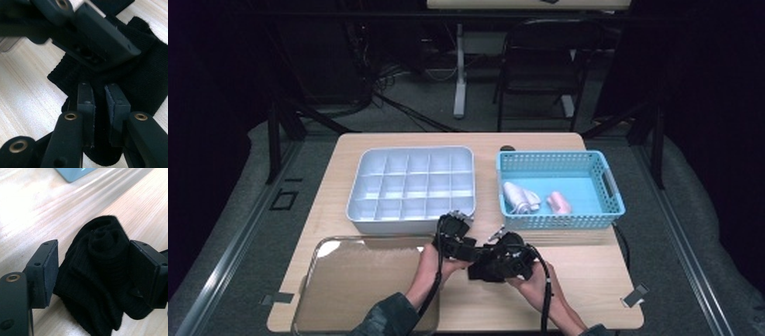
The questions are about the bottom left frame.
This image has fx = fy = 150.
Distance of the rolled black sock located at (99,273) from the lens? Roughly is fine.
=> Roughly 111 mm from the viewpoint.
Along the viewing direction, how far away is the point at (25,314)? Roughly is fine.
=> It's roughly 46 mm from the lens.
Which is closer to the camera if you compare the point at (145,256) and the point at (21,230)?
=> the point at (145,256)
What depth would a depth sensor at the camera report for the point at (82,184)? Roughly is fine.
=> Depth: 176 mm.
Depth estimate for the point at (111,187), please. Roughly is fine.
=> Maybe 193 mm.
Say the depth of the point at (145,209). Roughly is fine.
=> Roughly 206 mm from the viewpoint.
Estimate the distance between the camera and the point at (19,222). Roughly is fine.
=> Maybe 135 mm.
